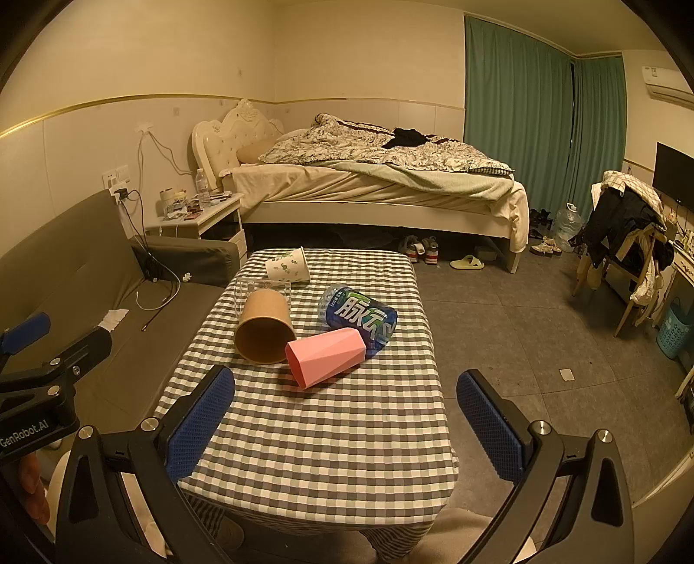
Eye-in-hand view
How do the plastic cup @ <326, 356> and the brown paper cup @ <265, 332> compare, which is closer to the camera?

The plastic cup.

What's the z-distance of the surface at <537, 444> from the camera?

0.2 feet.

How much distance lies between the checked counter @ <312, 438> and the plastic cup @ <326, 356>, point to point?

0.3 feet.

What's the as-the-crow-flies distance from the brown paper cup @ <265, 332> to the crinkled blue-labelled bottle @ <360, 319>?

0.5 feet.

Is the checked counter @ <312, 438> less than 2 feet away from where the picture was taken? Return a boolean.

True

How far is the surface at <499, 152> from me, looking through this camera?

8.0 feet.

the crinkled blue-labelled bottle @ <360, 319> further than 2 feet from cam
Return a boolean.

False

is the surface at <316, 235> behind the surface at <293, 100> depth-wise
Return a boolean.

False

